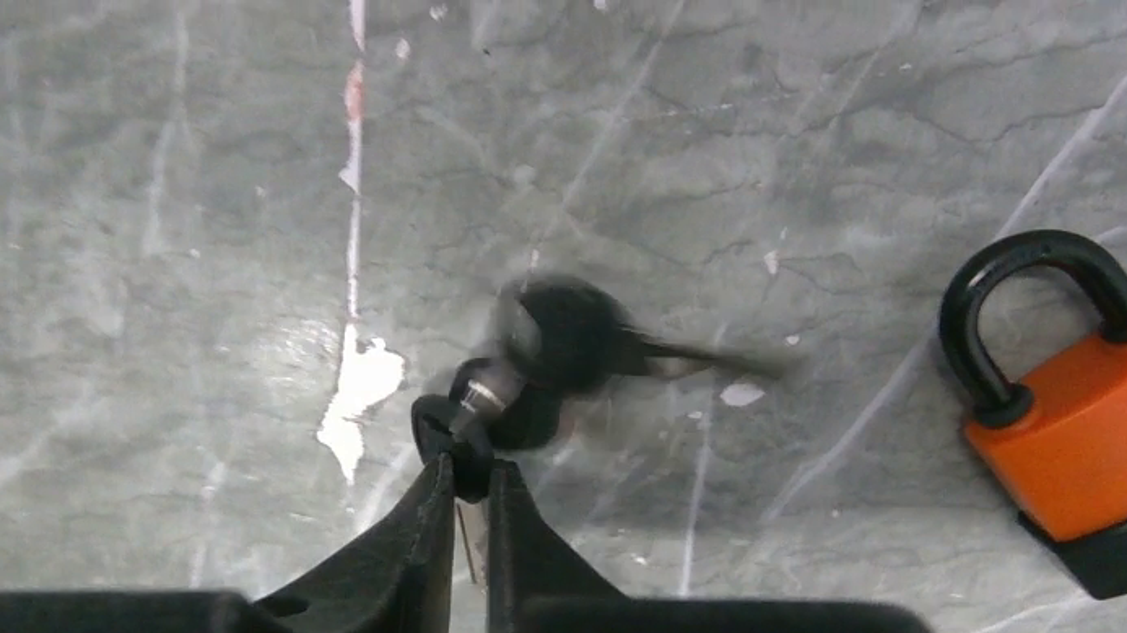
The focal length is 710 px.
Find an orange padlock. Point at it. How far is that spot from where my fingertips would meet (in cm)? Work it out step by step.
Where the fingertips would meet: pixel (473, 476), depth: about 14.9 cm
Orange padlock: pixel (1083, 443), depth: about 13.0 cm
Ahead = object depth - fingertip depth = 13.0 - 14.9 = -1.9 cm
Right of the fingertips: about 11.4 cm
Down from the fingertips: about -0.8 cm
Straight-line distance = sqrt(ahead^2 + right^2 + down^2) = sqrt((-1.9)^2 + 11.4^2 + (-0.8)^2) = 11.6 cm
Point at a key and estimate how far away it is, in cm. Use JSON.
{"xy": [465, 427], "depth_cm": 14.4}
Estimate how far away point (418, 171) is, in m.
0.137
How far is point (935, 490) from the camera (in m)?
0.157
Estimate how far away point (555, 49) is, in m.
0.128
